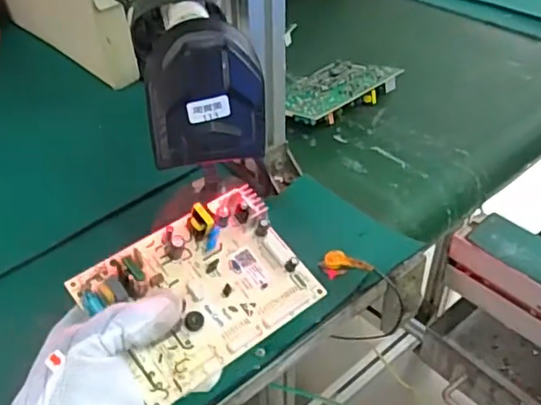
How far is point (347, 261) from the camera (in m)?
0.47
